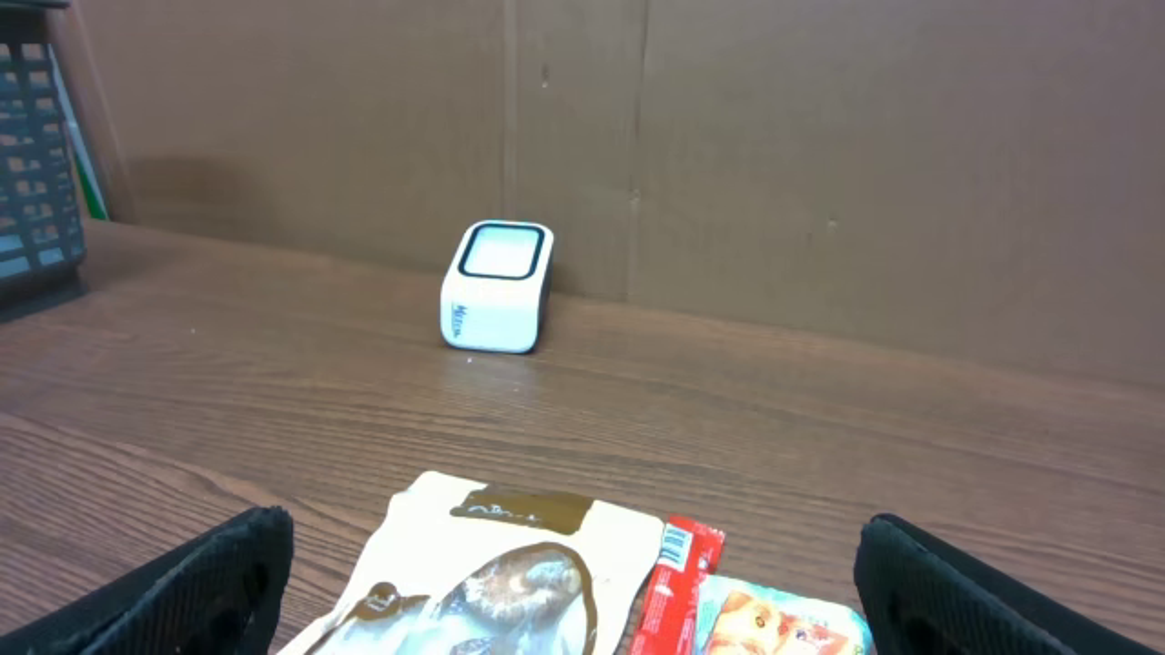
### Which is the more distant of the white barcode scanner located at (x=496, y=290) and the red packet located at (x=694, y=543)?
white barcode scanner

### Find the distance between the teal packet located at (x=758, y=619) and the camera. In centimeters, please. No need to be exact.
24

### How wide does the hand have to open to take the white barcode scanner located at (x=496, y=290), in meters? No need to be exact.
0.09

